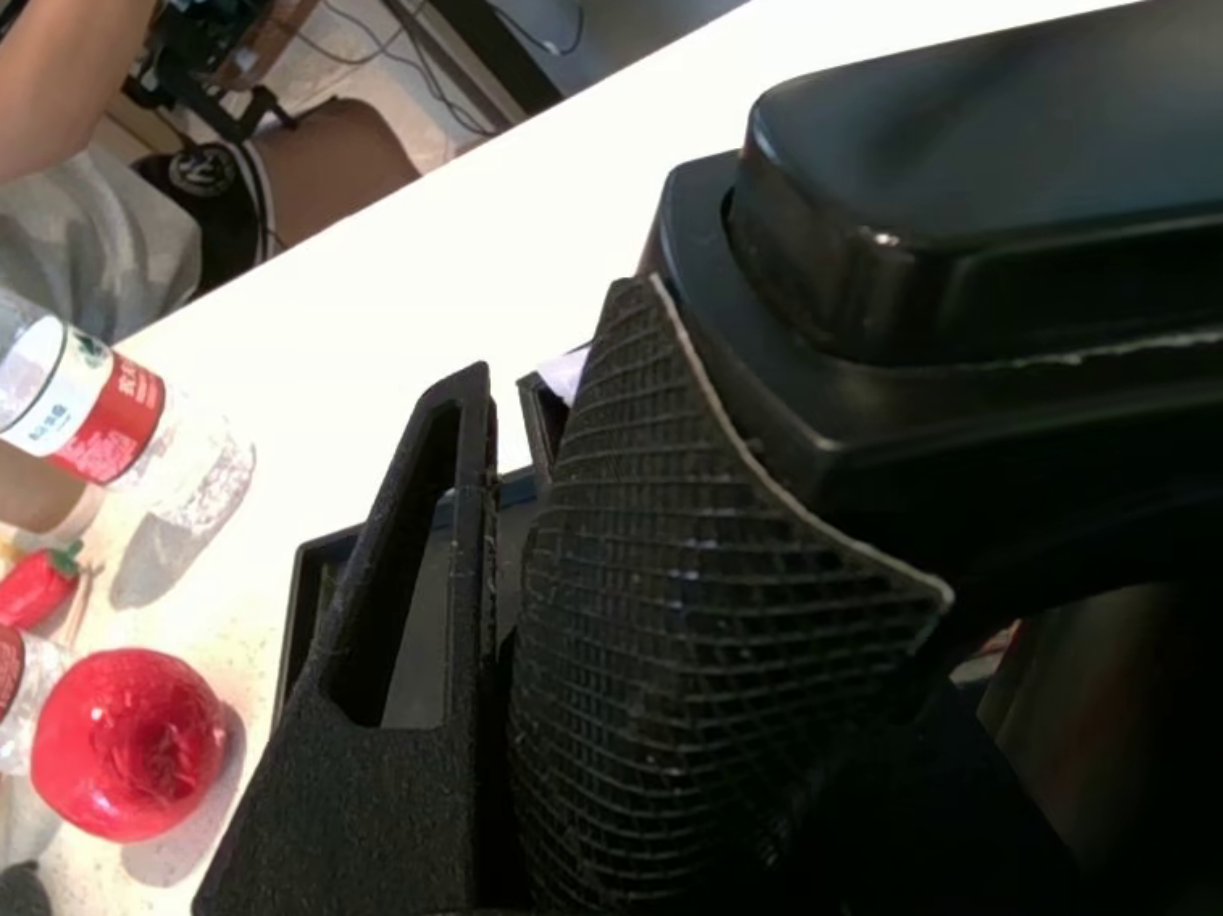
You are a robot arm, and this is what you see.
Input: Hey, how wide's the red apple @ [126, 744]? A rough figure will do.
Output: 79 mm
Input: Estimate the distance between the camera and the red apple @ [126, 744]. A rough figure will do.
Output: 422 mm
